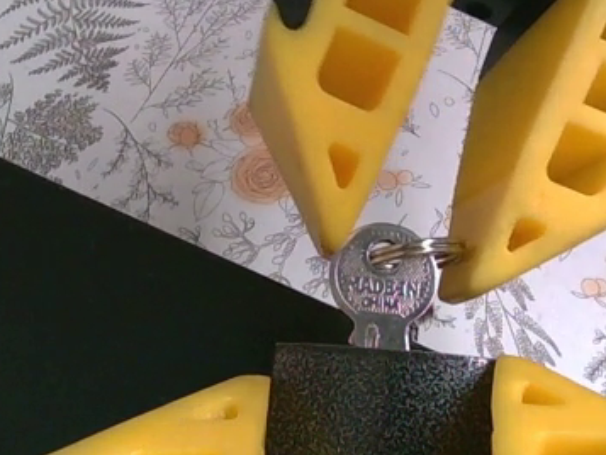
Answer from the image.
distance camera the silver key
I need it in mm. Just the number. -> 99
to point at the silver key how must the gripper move in left right and up down
I need it in mm. Just the number. Use signs: + is left and down. -> -2, -10
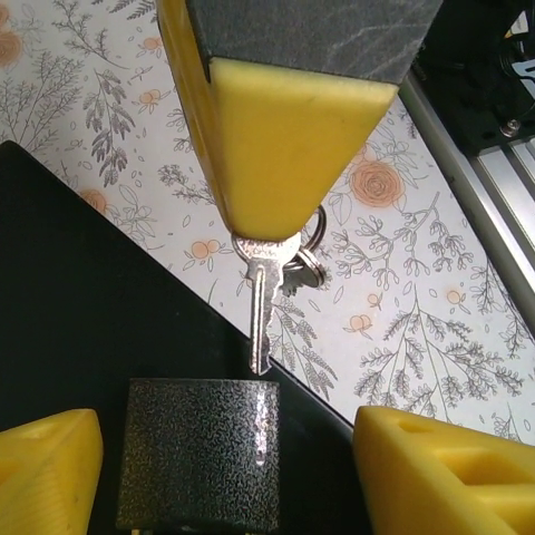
distance camera the black speckled padlock
I need it in mm. Just the number. -> 82
to point at the metal key near (266, 256) how must the gripper move in left right and up down
I need it in mm. Just the number. Use signs: + is left and down. -> -9, -30
